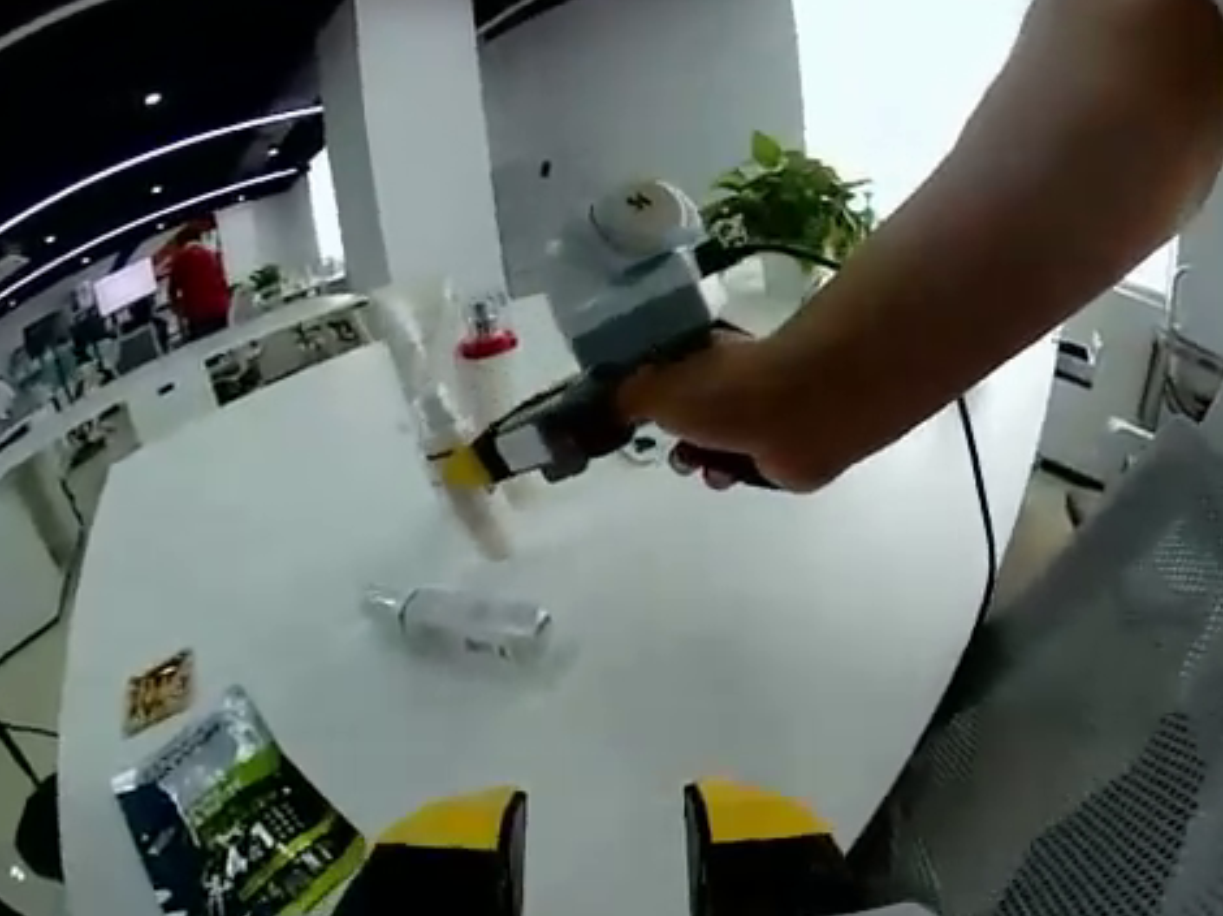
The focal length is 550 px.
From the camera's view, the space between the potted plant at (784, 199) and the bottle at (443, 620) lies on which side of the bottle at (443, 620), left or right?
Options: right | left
right

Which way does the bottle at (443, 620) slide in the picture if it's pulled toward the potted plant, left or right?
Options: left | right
right

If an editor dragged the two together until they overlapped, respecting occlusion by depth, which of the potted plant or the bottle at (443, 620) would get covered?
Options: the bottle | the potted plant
the potted plant

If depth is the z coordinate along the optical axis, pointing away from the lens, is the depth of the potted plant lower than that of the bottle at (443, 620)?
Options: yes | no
no

